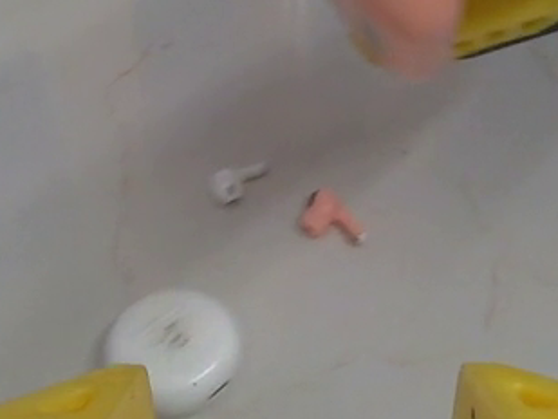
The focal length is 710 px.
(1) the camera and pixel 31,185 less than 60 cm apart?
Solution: Yes.
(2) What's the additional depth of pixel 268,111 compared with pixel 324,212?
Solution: Roughly 7.4 cm.
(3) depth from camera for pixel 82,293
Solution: Roughly 30.2 cm.
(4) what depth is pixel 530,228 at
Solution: Roughly 32.4 cm.
